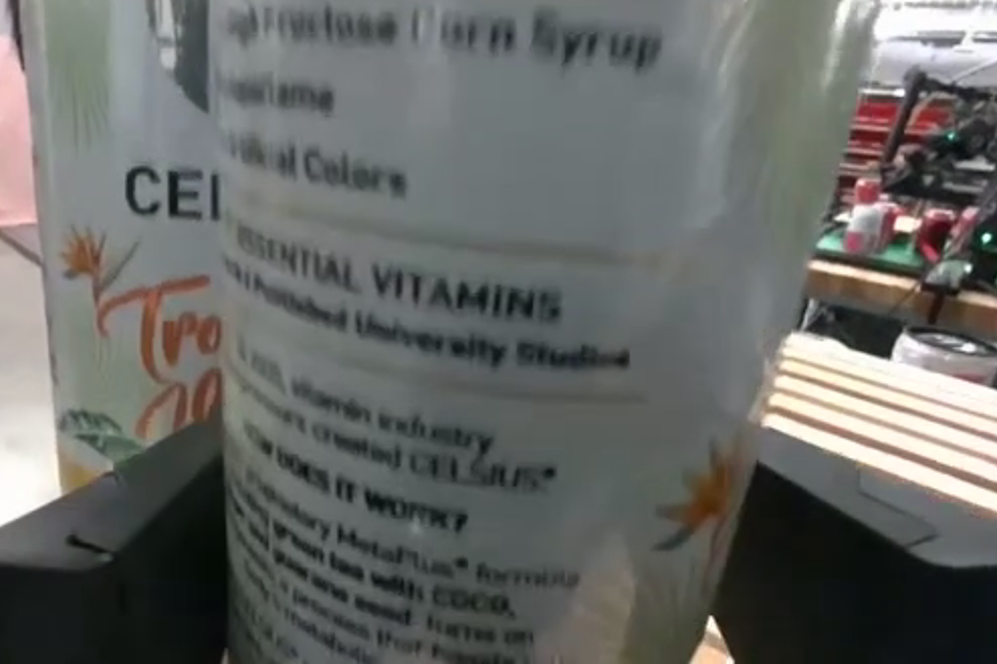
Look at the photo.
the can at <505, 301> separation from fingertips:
61 mm
